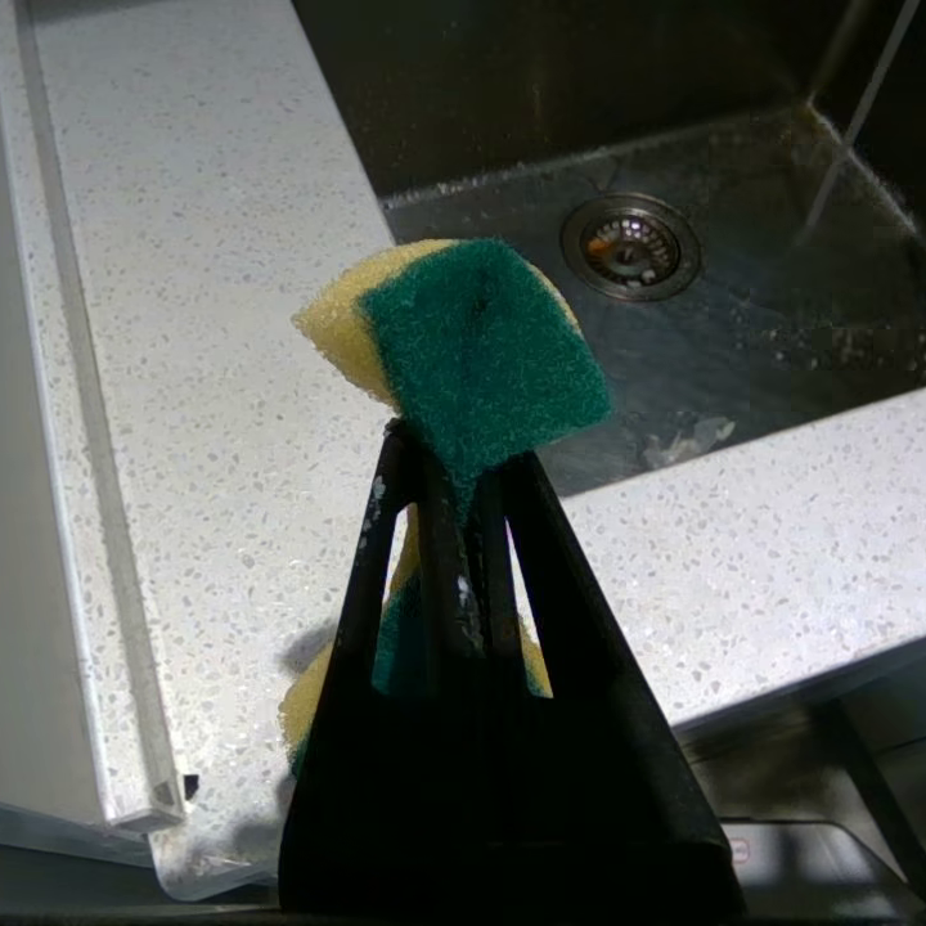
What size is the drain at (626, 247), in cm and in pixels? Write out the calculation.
Actual size ≈ 11.7 cm
Endpoints: (562, 247), (699, 247)
Size in the image = 699 - 562 = 137 px
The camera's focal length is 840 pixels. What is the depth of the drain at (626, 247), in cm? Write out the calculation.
Depth = focal length * actual size / size in the image = 840 * 11.7 / 137 = 71.7 cm
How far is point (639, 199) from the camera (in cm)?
73.5
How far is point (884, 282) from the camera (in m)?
0.691
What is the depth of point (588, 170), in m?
0.751
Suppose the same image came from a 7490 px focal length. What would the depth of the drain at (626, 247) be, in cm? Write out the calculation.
Depth = focal length * actual size / size in the image = 7490 * 11.7 / 137 = 639.7 cm
